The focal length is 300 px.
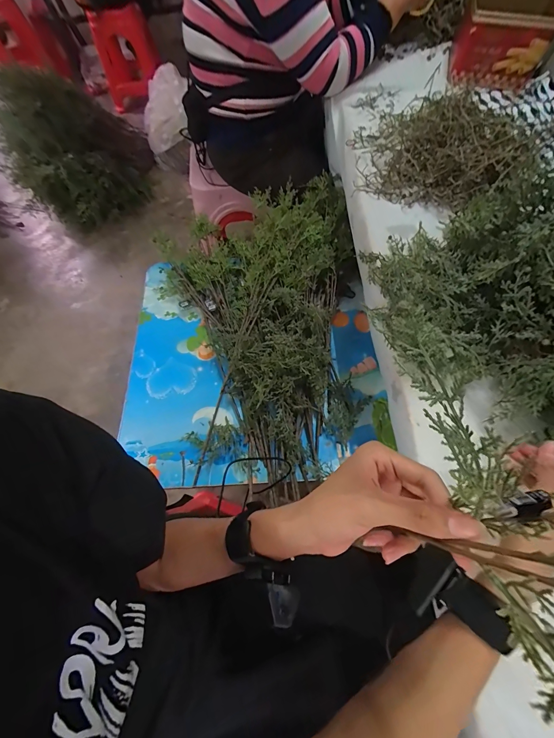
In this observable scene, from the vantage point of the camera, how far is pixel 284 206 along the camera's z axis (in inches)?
31.14

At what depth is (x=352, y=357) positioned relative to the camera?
684mm

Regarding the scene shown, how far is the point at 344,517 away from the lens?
0.208 metres

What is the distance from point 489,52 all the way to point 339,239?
0.506 metres

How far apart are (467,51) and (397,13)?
0.589ft

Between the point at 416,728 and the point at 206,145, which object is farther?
the point at 206,145

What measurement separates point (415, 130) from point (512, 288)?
428 mm

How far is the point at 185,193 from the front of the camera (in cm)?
162.8

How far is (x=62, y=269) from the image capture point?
1.511 meters

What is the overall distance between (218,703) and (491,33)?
4.171 ft

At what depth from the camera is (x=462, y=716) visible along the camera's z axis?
227 millimetres

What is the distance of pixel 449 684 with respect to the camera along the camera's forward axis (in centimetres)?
23.6

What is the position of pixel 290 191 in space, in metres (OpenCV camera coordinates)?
(0.037, -0.490, 0.822)

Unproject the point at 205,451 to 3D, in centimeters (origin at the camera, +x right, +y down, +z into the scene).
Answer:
(-14.3, 16.5, 59.8)

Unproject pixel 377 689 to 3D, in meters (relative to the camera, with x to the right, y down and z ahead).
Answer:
(0.086, 0.276, 0.257)

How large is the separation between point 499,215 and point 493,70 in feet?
1.910

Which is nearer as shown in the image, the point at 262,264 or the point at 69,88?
the point at 262,264

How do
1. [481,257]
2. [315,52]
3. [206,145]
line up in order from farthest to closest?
1. [206,145]
2. [315,52]
3. [481,257]

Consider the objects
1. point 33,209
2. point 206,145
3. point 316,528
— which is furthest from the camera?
point 33,209

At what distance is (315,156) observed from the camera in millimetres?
889

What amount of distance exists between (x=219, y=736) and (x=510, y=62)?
129.6 centimetres

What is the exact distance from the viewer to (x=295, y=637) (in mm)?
416

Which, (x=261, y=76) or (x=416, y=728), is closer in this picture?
(x=416, y=728)
